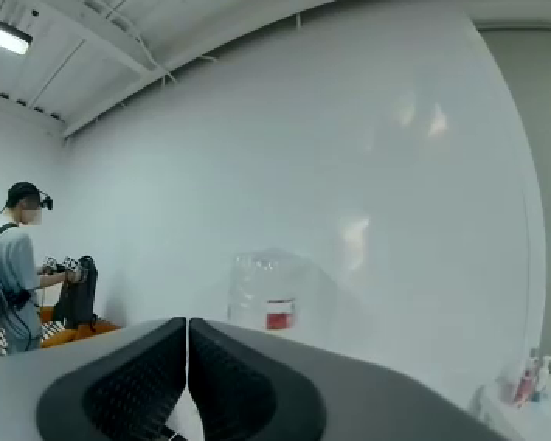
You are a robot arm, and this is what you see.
The point at (317, 137) is further than the point at (367, 297) by how much?
=> ~173 mm
In terms of distance from the camera, does the bottle at (267, 289) exceed the point at (67, 137)? Write 1 for yes and 0 for no.
=> 0
Does the gap between the lens and the point at (272, 312) exceed 460 mm? Write 1 for yes and 0 for no.
=> 1
